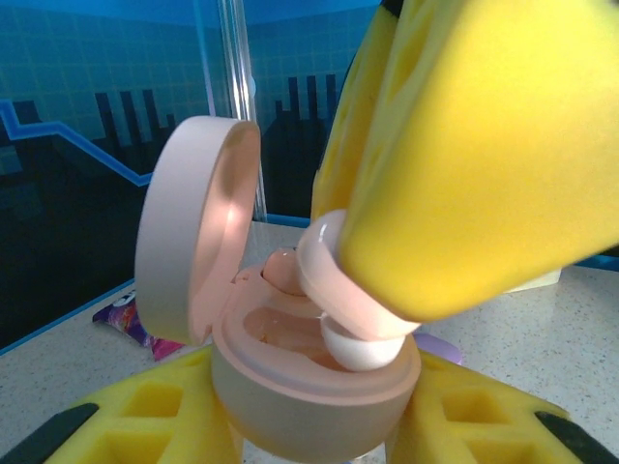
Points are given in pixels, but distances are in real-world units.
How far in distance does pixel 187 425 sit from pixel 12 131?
0.585 meters

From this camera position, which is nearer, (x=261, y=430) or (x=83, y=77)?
(x=261, y=430)

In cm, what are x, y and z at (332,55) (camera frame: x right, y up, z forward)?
(4.4, 33.6, 71.7)

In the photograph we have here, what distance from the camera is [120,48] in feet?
1.955

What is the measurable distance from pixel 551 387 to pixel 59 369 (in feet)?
1.731

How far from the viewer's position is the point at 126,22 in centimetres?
60.0

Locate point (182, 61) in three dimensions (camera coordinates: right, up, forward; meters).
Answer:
(-0.239, 0.320, 0.703)

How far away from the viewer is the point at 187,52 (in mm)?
709

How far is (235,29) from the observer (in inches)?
30.23

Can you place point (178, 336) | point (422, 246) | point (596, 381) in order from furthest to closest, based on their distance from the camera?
point (596, 381), point (178, 336), point (422, 246)

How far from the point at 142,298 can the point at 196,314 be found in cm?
1.2

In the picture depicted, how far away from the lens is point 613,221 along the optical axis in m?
0.038

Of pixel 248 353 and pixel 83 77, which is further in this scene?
pixel 83 77

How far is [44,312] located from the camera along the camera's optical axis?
53.9cm

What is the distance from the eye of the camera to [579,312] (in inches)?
18.18

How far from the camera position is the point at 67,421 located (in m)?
0.056

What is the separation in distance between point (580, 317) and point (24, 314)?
72.8 cm

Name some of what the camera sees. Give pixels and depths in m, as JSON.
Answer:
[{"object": "open pink case", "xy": [309, 387], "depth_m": 0.056}]
